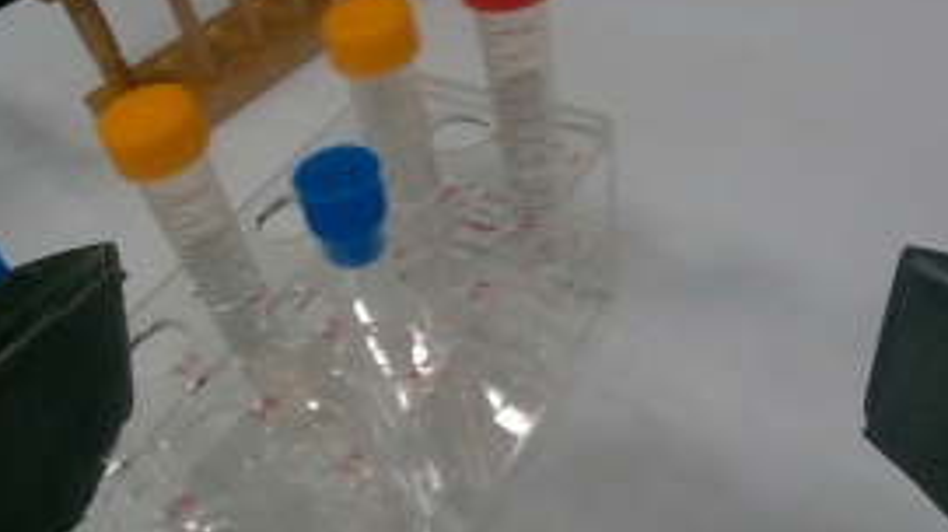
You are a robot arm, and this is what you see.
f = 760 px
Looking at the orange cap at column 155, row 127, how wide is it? around 1.9 cm
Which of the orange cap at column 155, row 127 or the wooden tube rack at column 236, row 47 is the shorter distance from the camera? the orange cap
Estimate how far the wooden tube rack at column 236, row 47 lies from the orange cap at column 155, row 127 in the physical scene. around 25.0 cm
